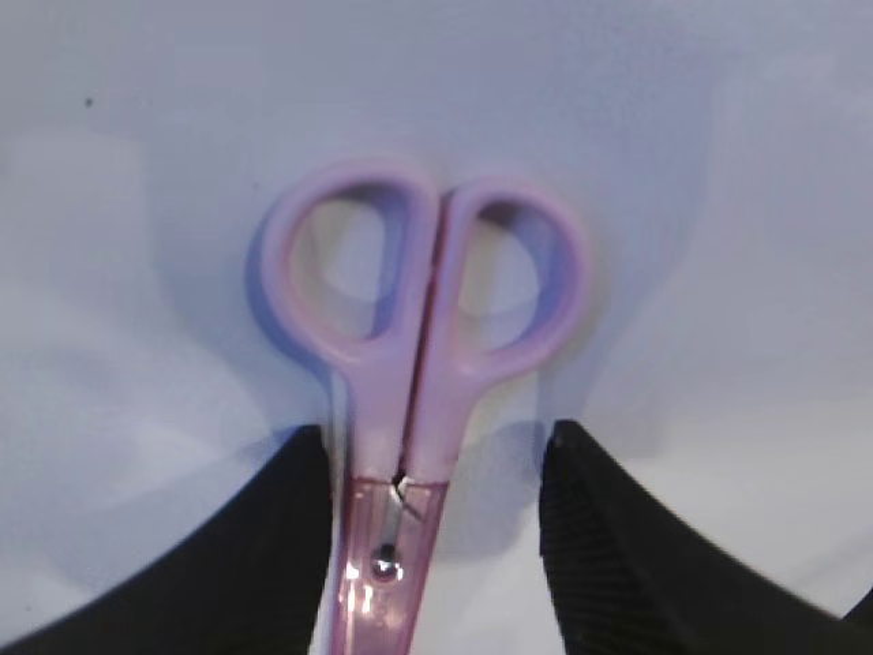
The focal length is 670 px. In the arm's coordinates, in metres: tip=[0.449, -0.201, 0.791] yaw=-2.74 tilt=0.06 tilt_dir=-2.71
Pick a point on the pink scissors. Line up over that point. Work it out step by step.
Pink scissors: at (416, 381)
Going straight down, the gripper lands at: (432, 442)
Gap right in the picture ≈ -0.003 m
Gap up in the picture ≈ 0.014 m
Picture right, in the arm's axes = (cos(yaw), sin(yaw)) = (cos(-2.74), sin(-2.74)) = (-0.920, -0.391)
Picture up, in the arm's axes = (-sin(yaw), cos(yaw)) = (0.391, -0.920)
Move = gap right * picture right + gap up * picture up = -0.003 * (-0.920, -0.391) + 0.014 * (0.391, -0.920) = (0.008, -0.012) m
New position = tip + move = (0.449, -0.201) + (0.008, -0.012) = (0.457, -0.213) m
Length of the move = sqrt(0.008^2 + (-0.012)^2) = 0.014 m
Lined up before the move (within 0.02 m)? 0.014 < 0.02, so yes
